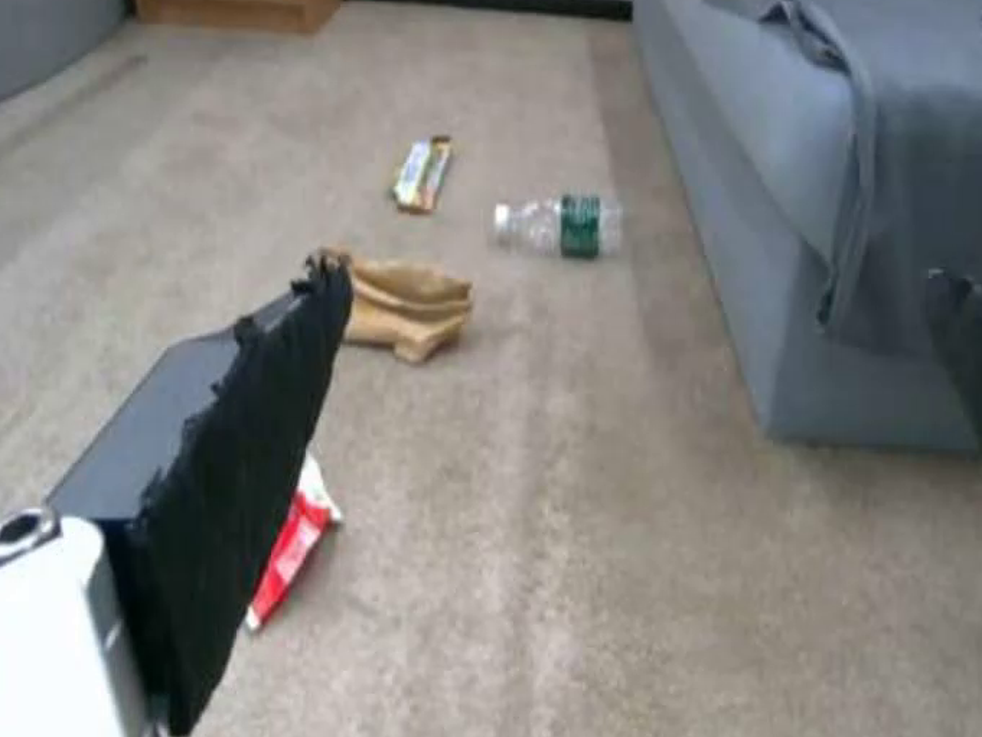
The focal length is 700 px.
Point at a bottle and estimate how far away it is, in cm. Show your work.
Location: (576, 227)
Edge pixels: (493, 227), (620, 227)
Apparent span = 620 - 493 = 127 px
True span ~ 17.7 cm
Depth = focal length * true span / apparent span = 700 * 17.7 / 127 = 97.6 cm
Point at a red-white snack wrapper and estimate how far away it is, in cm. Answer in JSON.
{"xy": [316, 511], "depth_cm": 57.6}
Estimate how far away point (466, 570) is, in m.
0.591
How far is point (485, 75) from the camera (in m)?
1.552
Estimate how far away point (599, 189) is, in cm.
116.1
